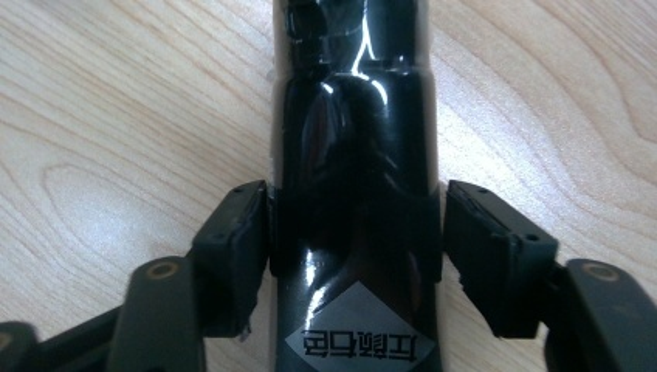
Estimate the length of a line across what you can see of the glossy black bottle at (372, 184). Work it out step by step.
Real span ≈ 3.7 cm
Opposite edges: (271, 186), (437, 184)
Apparent span = √((437 - 271)² + (186 - 184)²) = 166 px
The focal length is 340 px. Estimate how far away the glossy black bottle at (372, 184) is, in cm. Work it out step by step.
Depth = focal length × real span / apparent span = 340 × 3.7 / 166 = 7.6 cm
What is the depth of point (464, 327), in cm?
11.1
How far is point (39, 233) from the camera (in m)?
0.11
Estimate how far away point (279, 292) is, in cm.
7.8
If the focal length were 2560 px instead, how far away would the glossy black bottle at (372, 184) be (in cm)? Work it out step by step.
Depth = focal length × real span / apparent span = 2560 × 3.7 / 166 = 57.1 cm
